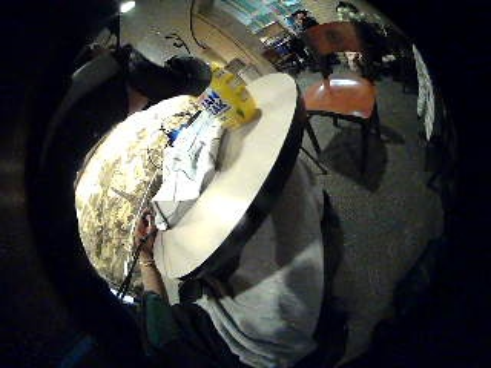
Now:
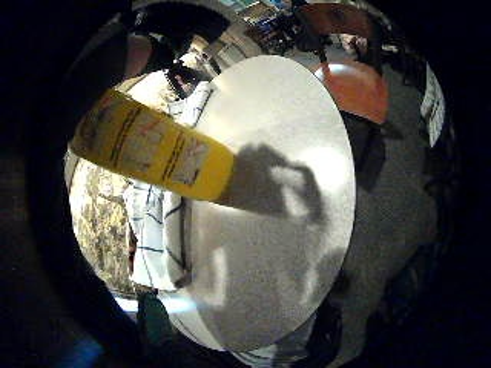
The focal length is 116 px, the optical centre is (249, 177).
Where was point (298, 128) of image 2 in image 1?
[285, 96]
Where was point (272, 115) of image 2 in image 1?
[275, 96]
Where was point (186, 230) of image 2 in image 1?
[221, 159]
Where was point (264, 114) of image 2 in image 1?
[272, 97]
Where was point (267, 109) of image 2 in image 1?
[273, 95]
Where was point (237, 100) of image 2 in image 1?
[258, 97]
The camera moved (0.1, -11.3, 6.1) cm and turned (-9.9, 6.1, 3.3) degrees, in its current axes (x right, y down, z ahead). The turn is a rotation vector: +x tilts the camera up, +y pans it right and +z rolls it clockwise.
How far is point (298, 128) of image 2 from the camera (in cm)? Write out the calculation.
In image 1: (285, 96)
Lens distortion: too large to triangulate
Depth ~ 6.2 cm
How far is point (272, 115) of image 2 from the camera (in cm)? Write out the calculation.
In image 1: (275, 96)
Lens distortion: too large to triangulate
Depth ~ 7.8 cm
